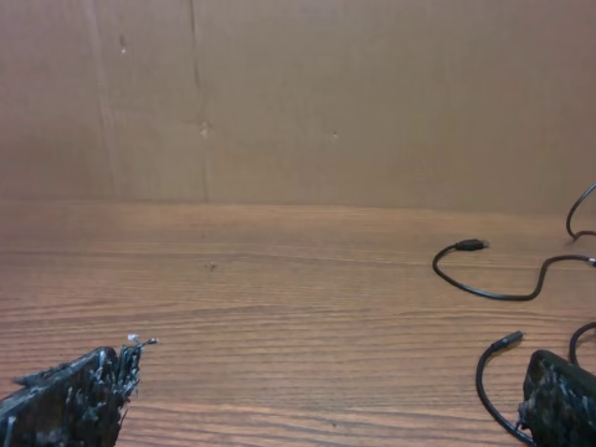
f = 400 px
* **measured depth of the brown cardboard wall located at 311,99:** 22.4 inches
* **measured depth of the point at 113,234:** 21.8 inches
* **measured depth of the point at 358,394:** 12.1 inches
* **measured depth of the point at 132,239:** 21.2 inches
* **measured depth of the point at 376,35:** 20.7 inches
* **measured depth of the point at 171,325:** 15.2 inches
